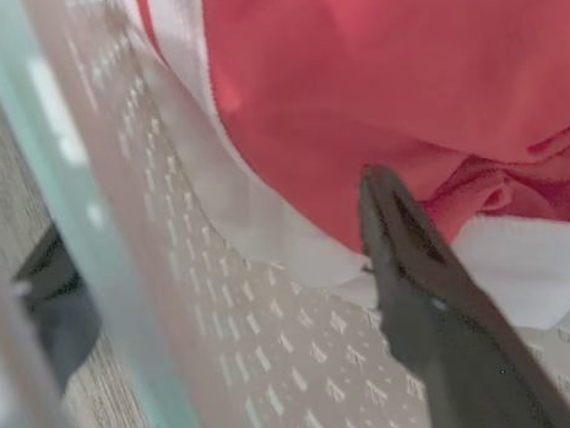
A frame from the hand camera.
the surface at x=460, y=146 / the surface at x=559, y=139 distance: 3.5 centimeters.
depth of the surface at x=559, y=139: 16.4 centimeters.
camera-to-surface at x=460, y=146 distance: 14.9 centimeters.
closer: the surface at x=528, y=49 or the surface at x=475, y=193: The surface at x=528, y=49.
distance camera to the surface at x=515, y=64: 13.9 centimeters.
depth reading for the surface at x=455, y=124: 14.4 centimeters.
